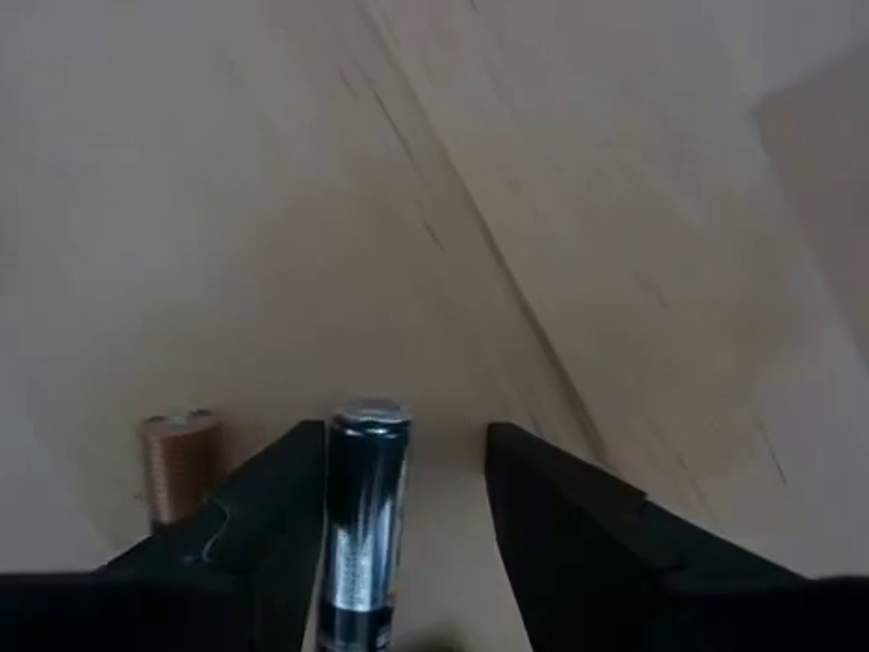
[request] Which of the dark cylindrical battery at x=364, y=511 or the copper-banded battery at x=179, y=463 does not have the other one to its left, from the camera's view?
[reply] The copper-banded battery
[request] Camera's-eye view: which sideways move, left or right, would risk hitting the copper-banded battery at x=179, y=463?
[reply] Left
